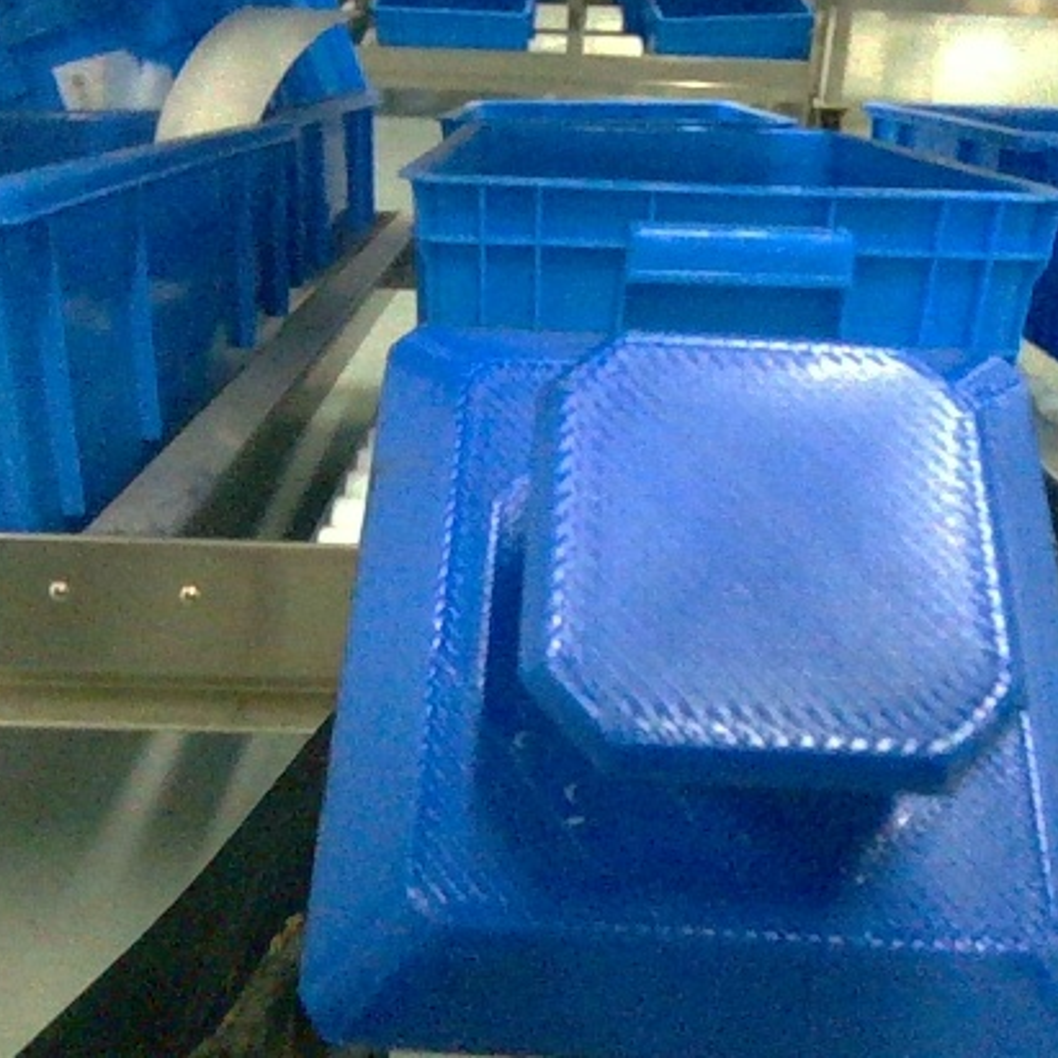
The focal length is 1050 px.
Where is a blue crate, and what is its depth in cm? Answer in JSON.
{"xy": [758, 232], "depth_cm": 47.7}
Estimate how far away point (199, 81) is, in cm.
80.4
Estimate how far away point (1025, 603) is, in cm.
6.1
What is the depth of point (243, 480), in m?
0.544
